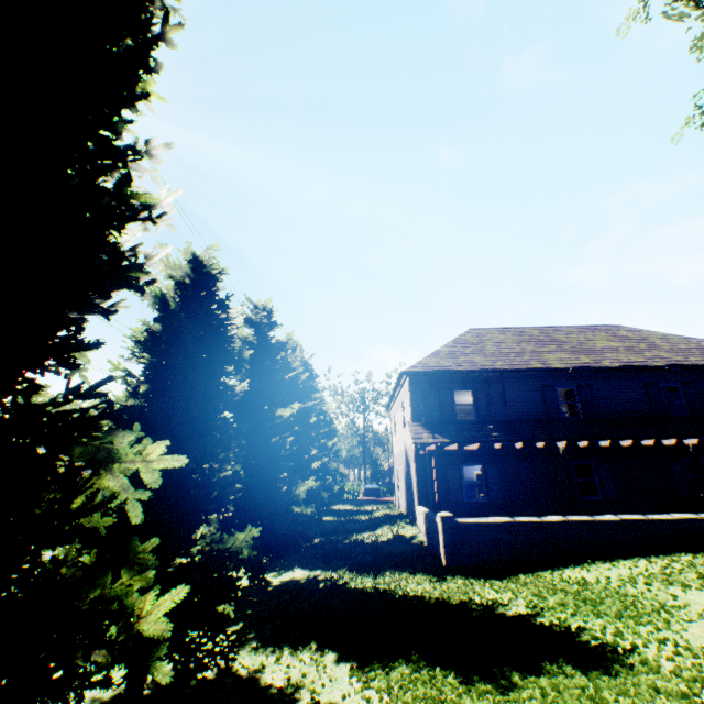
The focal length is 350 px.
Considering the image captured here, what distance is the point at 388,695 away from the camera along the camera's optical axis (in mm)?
5441

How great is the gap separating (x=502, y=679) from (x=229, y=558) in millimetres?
5307

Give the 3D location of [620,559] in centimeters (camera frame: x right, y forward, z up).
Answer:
(749, 980, -577)

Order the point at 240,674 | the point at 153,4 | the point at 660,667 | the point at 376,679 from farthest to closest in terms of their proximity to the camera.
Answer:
the point at 240,674 > the point at 376,679 > the point at 660,667 > the point at 153,4

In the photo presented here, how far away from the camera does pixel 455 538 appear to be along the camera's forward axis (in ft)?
34.8

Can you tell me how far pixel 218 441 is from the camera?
7.10m

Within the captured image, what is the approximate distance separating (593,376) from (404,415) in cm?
952

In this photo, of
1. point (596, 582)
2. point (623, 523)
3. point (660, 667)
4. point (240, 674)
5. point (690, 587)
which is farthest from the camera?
point (623, 523)

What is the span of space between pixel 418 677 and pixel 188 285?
347 inches

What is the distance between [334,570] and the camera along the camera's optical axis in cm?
1251

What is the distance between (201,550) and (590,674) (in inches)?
290

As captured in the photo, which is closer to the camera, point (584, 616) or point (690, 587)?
point (584, 616)

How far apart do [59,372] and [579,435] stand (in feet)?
58.5

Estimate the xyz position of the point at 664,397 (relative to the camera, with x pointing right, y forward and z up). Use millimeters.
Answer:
(15309, 17219, -2233)

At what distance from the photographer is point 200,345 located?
8477 millimetres

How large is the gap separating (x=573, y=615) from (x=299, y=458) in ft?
40.9

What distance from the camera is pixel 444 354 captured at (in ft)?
63.2

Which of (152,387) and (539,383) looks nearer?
(152,387)

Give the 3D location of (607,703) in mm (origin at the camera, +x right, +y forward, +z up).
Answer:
(3233, 4449, -4442)

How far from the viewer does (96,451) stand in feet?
10.5

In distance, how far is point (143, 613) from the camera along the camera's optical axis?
306 centimetres

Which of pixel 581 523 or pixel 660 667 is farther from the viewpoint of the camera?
pixel 581 523

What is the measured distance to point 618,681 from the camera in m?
4.88
